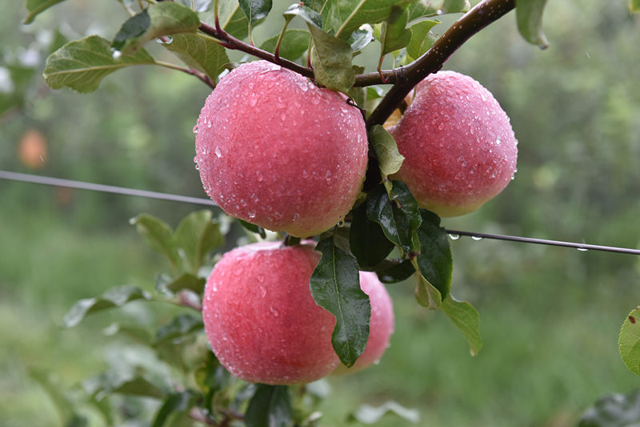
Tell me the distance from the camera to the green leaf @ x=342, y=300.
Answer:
457 mm
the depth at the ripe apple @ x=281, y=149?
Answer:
427 mm
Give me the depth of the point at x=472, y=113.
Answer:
474 mm
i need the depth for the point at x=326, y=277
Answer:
463 mm
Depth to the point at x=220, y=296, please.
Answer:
502 mm
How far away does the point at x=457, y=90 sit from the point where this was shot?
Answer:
479 mm
